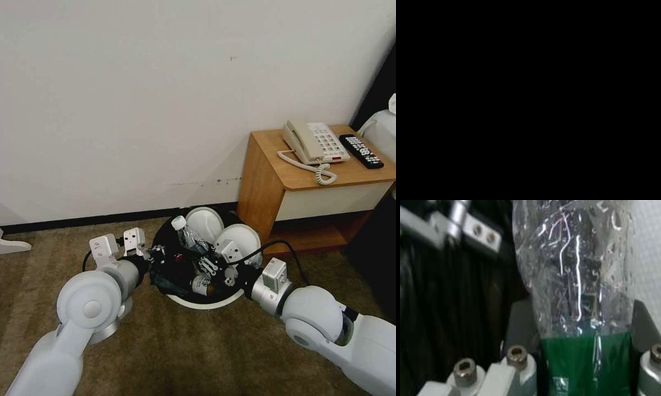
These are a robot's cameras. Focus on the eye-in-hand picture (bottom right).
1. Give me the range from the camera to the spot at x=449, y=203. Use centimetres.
17.2 centimetres
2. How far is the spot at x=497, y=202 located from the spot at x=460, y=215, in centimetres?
3.1 centimetres
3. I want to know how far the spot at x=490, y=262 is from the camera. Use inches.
7.9 inches
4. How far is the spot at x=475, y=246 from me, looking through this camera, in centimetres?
18.7 centimetres
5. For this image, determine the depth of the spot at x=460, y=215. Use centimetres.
17.4 centimetres
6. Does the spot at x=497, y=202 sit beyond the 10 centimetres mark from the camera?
yes
